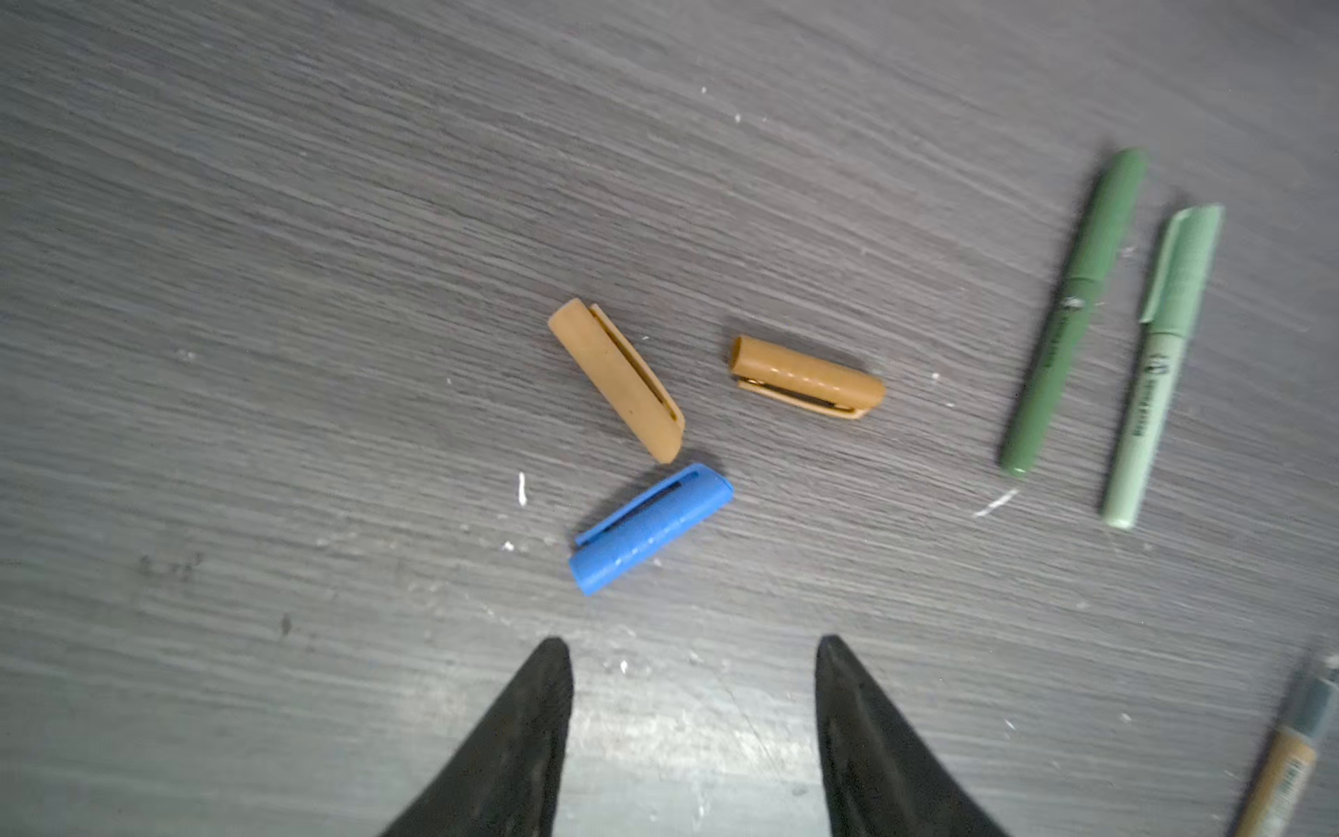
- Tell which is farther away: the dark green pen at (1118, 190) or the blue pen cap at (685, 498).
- The dark green pen.
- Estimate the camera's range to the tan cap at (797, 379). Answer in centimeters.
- 16.5 centimeters.
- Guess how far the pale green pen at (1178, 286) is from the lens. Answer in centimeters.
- 20.4 centimeters.
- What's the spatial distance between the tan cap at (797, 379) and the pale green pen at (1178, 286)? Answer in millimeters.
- 185 millimeters.
